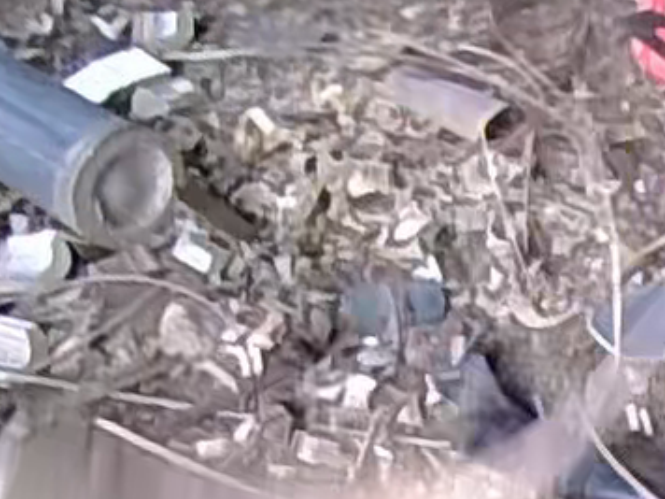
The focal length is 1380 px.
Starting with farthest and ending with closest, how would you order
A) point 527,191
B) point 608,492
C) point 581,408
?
point 527,191 → point 581,408 → point 608,492

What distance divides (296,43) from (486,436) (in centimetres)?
40.7

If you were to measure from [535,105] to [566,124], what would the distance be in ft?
0.078

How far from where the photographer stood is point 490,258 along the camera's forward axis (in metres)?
0.794

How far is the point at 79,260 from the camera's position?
791 mm

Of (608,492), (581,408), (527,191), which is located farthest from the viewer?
(527,191)

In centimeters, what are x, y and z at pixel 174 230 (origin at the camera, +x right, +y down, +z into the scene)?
(-8.9, -1.0, 81.3)

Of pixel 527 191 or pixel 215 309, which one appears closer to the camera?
pixel 215 309

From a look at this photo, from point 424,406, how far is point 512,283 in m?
0.114

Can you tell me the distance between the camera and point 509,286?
30.56 inches

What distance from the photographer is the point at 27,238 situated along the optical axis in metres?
0.803

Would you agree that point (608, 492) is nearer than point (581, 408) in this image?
Yes

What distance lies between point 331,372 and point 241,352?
0.158 feet

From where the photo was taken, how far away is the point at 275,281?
779mm

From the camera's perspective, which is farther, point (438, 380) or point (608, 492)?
point (438, 380)

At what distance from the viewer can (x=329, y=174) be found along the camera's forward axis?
2.796 feet

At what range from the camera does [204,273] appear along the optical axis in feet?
2.561

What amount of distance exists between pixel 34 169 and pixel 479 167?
0.263 metres

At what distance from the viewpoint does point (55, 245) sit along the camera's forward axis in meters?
0.792

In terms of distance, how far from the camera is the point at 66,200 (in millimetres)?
799

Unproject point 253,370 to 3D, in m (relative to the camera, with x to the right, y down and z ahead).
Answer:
(-0.040, 0.063, 0.721)

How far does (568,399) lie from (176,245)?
0.792 ft

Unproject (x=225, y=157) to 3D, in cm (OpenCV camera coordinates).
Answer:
(-6.4, -5.5, 85.4)
